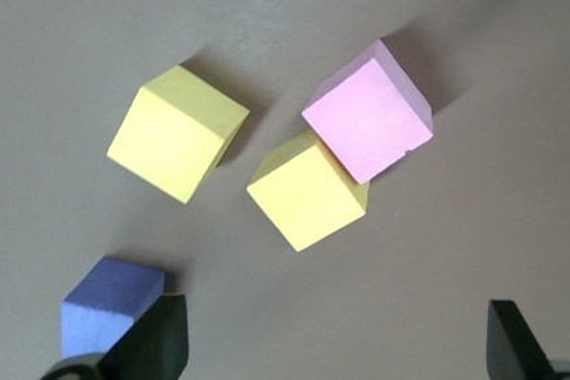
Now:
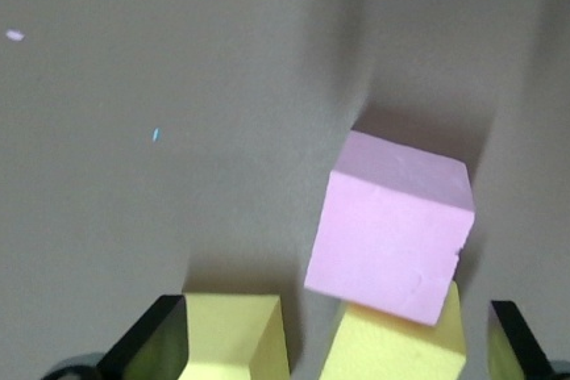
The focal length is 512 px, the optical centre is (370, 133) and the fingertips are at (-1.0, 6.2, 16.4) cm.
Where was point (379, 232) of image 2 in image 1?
[372, 111]
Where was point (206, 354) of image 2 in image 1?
[196, 115]
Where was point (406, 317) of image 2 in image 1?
[348, 170]
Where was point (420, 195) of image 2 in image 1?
[410, 106]
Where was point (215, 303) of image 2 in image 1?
[204, 87]
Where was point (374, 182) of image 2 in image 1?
[392, 81]
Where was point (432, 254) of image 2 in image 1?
[391, 143]
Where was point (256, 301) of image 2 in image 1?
[233, 104]
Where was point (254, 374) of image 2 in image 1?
[221, 148]
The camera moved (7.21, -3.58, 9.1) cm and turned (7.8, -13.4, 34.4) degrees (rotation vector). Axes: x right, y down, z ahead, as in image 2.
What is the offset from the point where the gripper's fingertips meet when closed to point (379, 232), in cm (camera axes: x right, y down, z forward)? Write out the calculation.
Same point in image 1: (372, 111)
Lens distortion: small
Without the rotation = (372, 111) rotated by (-7.8, 13.4, -34.4) degrees = (495, 144)
Parallax in x = 495 - 379 = 116 px
Pixels from centre = 495 - 370 = 125 px
Depth = (focal length * move right - pixels from centre * move ahead) / parallax = (512 * 7.21 - 125 * 9.1) / 116 = (3691.52 - 1137.5) / 116 = 2554.02 / 116 = 22.0 cm
Right of the camera = (x - centre x) * depth / focal length = (379 - 370) * 22.0 / 512 = 0.4 cm
Down from the camera = (y - centre y) * depth / focal length = (232 - 133) * 22.0 / 512 = 4.3 cm
From the fingertips = (right, down, depth) - fingertips = (0.4, 4.3, 22.0) - (-1.0, 6.2, 16.4) = (1.4, -1.9, 5.6) cm
Between the fingers? no
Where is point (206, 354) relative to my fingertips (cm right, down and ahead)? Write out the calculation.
Same point in image 1: (196, 115)
Lens distortion: small
Without the rotation = (196, 115) rotated by (-7.8, 13.4, -34.4) degrees = (353, 245)
Parallax in x = 353 - 206 = 147 px
Pixels from centre = 353 - 370 = -17 px
Depth = (focal length * move right - pixels from centre * move ahead) / parallax = (512 * 7.21 - (-17) * 9.1) / 147 = (3691.52 - (-154.7)) / 147 = 3846.22 / 147 = 26.2 cm
Right of the camera = (x - centre x) * depth / focal length = (206 - 370) * 26.2 / 512 = -8.4 cm
Down from the camera = (y - centre y) * depth / focal length = (354 - 133) * 26.2 / 512 = 11.3 cm
From the fingertips = (right, down, depth) - fingertips = (-8.4, 11.3, 26.2) - (-1.0, 6.2, 16.4) = (-7.4, 5.1, 9.8) cm
Between the fingers? no
